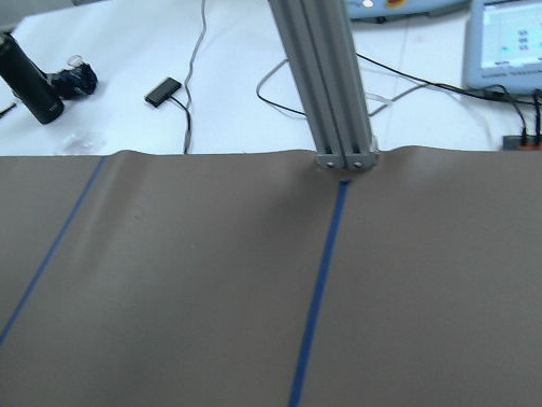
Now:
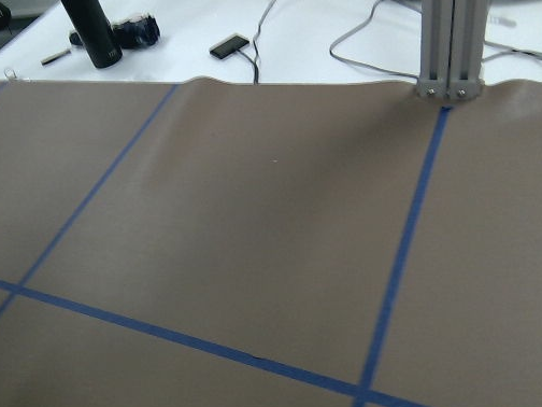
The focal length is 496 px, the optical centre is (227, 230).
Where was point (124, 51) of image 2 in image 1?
[65, 101]
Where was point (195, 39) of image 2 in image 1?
[131, 82]
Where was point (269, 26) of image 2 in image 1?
[200, 64]
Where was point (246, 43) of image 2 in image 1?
[179, 86]
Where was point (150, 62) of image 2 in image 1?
[90, 114]
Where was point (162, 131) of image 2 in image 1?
[92, 214]
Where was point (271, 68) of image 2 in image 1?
[203, 115]
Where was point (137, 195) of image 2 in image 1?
[70, 289]
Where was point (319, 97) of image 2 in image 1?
[234, 169]
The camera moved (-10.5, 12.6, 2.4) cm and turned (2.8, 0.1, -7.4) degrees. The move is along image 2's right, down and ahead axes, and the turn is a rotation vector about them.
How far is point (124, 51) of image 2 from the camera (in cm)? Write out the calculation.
Same point in image 1: (65, 101)
Lens distortion: small
With the camera's turn undone = (65, 101) rotated by (-2.8, -0.1, 7.4) degrees = (82, 107)
Parallax in y = 107 − 51 = 56 px
Pixels from centre = 107 − 230 = -123 px
Depth = (focal length × move down − pixels from centre × move ahead) ÷ parallax = (496 × 12.6 − (-123) × 2.4) ÷ 56 = (6249.6 − (-295.2)) ÷ 56 = 6544.8 ÷ 56 = 116.9 cm
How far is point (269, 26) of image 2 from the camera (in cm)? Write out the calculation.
Same point in image 1: (200, 64)
Lens distortion: small
With the camera's turn undone = (200, 64) rotated by (-2.8, -0.1, 7.4) degrees = (219, 88)
Parallax in y = 88 − 26 = 62 px
Pixels from centre = 88 − 230 = -142 px
Depth = (focal length × move down − pixels from centre × move ahead) ÷ parallax = (496 × 12.6 − (-142) × 2.4) ÷ 62 = (6249.6 − (-340.8)) ÷ 62 = 6590.4 ÷ 62 = 106.3 cm
